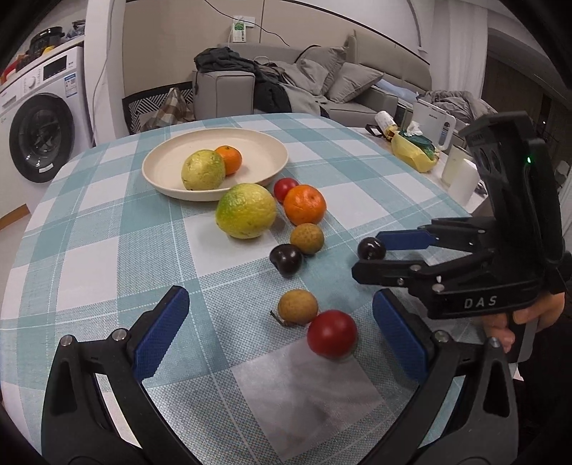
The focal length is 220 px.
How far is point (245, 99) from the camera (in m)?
0.883
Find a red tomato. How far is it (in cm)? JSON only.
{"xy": [332, 333], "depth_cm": 11.4}
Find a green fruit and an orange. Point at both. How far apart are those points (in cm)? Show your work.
Green fruit: pixel (247, 209), depth ≈ 17.1 cm
Orange: pixel (304, 204), depth ≈ 19.7 cm
Gap in the image plane ≈ 4.8 cm
Depth gap = 19.7 - 17.1 = 2.6 cm
Distance = √(gap in the image plane² + depth gap²) = √(4.8² + 2.6²) = 5.5 cm
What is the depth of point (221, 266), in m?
0.176
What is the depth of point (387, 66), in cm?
176.0
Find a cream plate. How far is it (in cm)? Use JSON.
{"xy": [265, 155], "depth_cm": 31.9}
